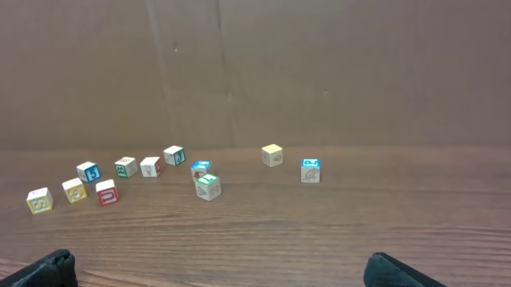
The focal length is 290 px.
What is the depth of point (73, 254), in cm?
39.0
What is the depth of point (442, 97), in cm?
50.9
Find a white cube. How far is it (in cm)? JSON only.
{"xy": [310, 164], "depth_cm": 46.9}
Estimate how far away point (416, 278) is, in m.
0.07
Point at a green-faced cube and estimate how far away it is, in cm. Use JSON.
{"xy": [208, 184], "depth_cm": 45.8}
